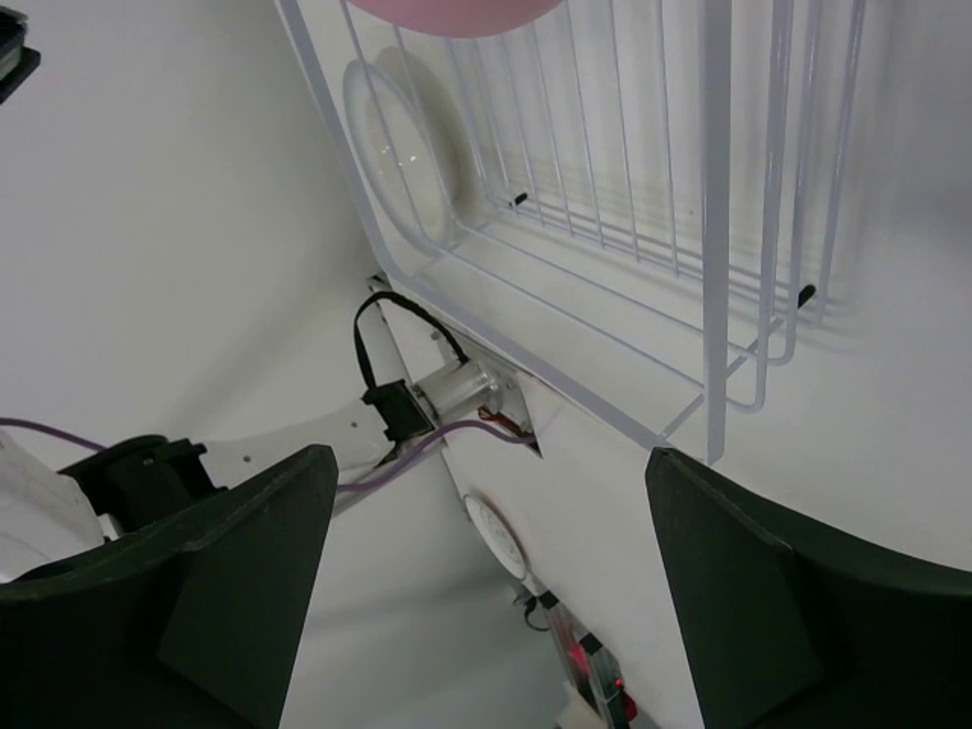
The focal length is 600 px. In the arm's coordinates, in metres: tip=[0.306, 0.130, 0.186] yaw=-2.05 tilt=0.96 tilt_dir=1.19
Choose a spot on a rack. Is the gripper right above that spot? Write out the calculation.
Rack: pixel (609, 196)
Going straight down, the gripper lands at: (932, 175)
Gap right in the image ≈ -0.153 m
Gap up in the image ≈ -0.104 m
Image right, in the arm's axes = (cos(yaw), sin(yaw)) = (cos(-2.05), sin(-2.05)) = (-0.461, -0.887)
Image up, in the arm's axes = (-sin(yaw), cos(yaw)) = (0.887, -0.461)
Move = gap right × image right + gap up × image up = -0.153 × (-0.461, -0.887) + (-0.104) × (0.887, -0.461) = (-0.022, 0.184) m
Target = tip + move = (0.306, 0.130) + (-0.022, 0.184) = (0.284, 0.314) m
Length of the move = √((-0.022)² + 0.184²) = 0.185 m
Lined up (within 0.02 m)? 0.185 ≥ 0.02, so no
